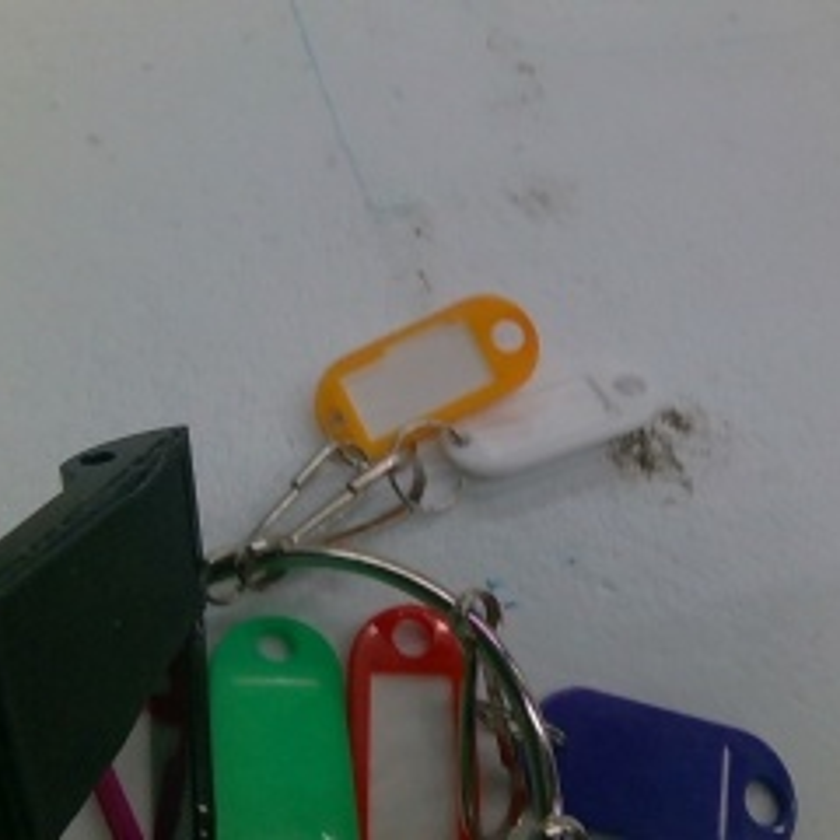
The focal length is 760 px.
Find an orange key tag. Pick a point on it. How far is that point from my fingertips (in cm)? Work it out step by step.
Where the fingertips would meet: at (541, 470), depth ≈ 11.4 cm
Orange key tag: at (456, 358), depth ≈ 15.6 cm
Forward = object depth - fingertip depth = 15.6 - 11.4 = 4.2 cm
Right of the fingertips ≈ -1.4 cm
Down from the fingertips ≈ -2.0 cm
Straight-line distance = sqrt(forward^2 + right^2 + down^2) = sqrt(4.2^2 + (-1.4)^2 + (-2.0)^2) = 4.9 cm
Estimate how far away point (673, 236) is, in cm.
19.8
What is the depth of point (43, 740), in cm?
6.0
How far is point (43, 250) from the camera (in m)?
0.171
